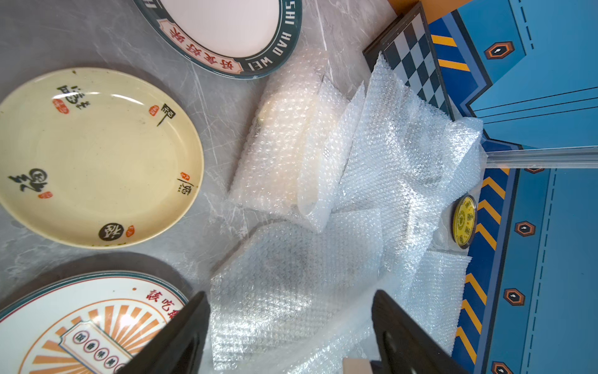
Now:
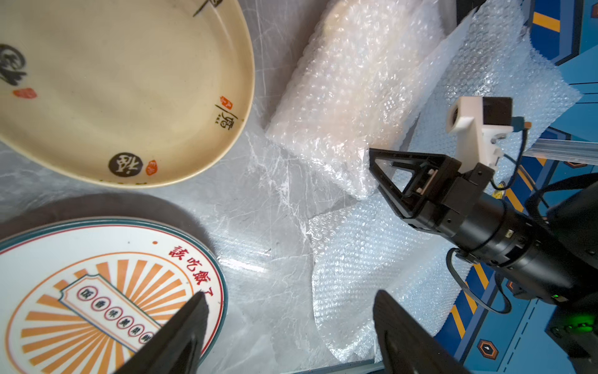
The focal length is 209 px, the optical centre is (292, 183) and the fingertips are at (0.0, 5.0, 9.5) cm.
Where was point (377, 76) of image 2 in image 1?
[311, 137]
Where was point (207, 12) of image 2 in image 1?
[164, 123]
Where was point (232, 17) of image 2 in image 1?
[183, 121]
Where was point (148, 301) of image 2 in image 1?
[130, 341]
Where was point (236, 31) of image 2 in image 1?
[187, 129]
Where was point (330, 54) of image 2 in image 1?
[266, 135]
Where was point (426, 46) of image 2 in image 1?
[337, 110]
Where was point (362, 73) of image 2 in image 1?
[297, 138]
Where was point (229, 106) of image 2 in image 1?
[187, 178]
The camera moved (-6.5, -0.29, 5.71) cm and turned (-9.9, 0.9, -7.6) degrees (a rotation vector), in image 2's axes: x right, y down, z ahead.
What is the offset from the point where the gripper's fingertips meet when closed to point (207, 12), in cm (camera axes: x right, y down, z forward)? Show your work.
Same point in image 1: (164, 123)
Lens distortion: small, but non-square pixels can throw off triangulation
Estimated depth ~ 14.5 cm
Right of the camera ~ -5.9 cm
Down from the camera ~ -11.1 cm
From the fingertips = (right, down, depth) - fingertips = (-5.9, -11.1, 14.5) - (0.0, 5.0, 9.5) = (-5.9, -16.1, 5.0) cm
Would the fingertips close on that exact spot? no
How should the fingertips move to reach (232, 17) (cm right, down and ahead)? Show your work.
Same point in image 1: (183, 121)
Lens distortion: small
Without the rotation = (183, 121) rotated by (9.9, -0.9, 7.6) degrees = (183, 63)
Shift in x = 183 - 232 = -49 px
Pixels from centre = 183 - 292 = -109 px
Depth = (focal length * move right - pixels from centre * move ahead) / shift = (209 * (-6.5) - (-109) * 5.71) / (-49) = (-1358.5 - (-622.39)) / (-49) = -736.11 / (-49) = 15.0 cm
Right of the camera ~ -4.3 cm
Down from the camera ~ -11.2 cm
From the fingertips = (right, down, depth) - fingertips = (-4.3, -11.2, 15.0) - (0.0, 5.0, 9.5) = (-4.3, -16.2, 5.5) cm
Would the fingertips close on that exact spot? no
